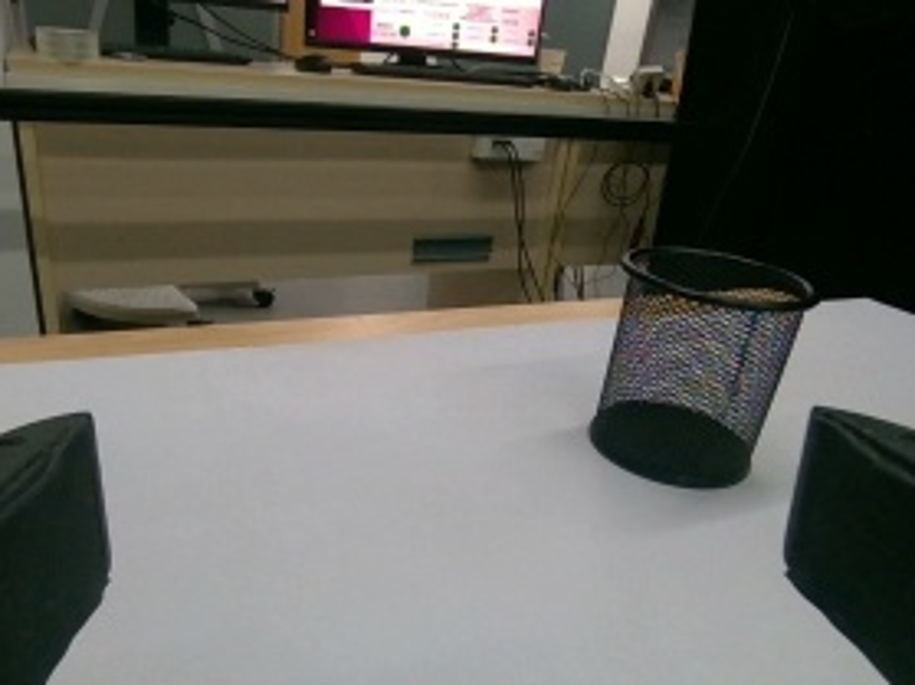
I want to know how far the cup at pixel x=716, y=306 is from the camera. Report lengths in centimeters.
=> 30.8
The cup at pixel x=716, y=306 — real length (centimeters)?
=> 12.4
